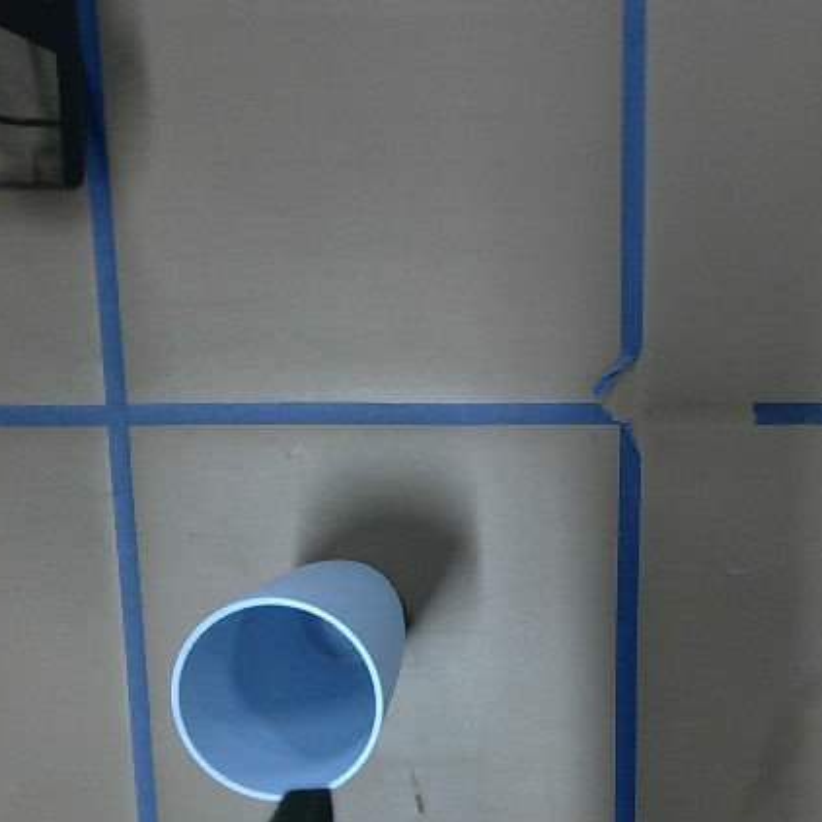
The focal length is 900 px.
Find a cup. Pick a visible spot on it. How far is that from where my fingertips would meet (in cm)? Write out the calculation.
Where the fingertips would meet: at (614, 794), depth ≈ 16.0 cm
Cup: at (287, 676), depth ≈ 40.7 cm
Forward = object depth − fingertip depth = 40.7 − 16.0 = 24.7 cm
Right of the fingertips ≈ -12.9 cm
Down from the fingertips ≈ 3.7 cm
Total distance = √(forward² + right² + down²) = √(24.7² + (-12.9)² + 3.7²) = 28.1 cm
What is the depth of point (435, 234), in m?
0.404
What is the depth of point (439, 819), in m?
0.449
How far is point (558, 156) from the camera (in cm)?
39.6
